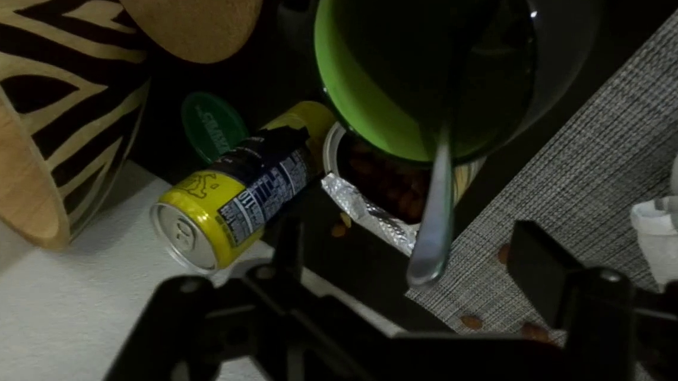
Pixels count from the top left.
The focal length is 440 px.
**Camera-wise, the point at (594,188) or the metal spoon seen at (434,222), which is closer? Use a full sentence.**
Of the point at (594,188) and the metal spoon seen at (434,222), the lower depth value goes to the metal spoon seen at (434,222).

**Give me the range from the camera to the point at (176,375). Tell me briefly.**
The point at (176,375) is at a depth of 3.3 inches.

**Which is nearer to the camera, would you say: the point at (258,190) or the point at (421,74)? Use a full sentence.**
When the point at (258,190) and the point at (421,74) are compared by distance to the camera, the closer is the point at (421,74).

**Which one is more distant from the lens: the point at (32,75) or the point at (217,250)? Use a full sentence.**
Given the point at (32,75) and the point at (217,250), the farther one from the lens is the point at (32,75).

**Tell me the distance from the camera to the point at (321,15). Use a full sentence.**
The camera is separated from the point at (321,15) by 6.9 inches.

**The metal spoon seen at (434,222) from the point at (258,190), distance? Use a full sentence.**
Measured in 3D, the distance from the metal spoon seen at (434,222) to the point at (258,190) is 5.5 inches.

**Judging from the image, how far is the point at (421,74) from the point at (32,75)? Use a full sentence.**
The distance separating the point at (421,74) and the point at (32,75) is roughly 9.9 inches.

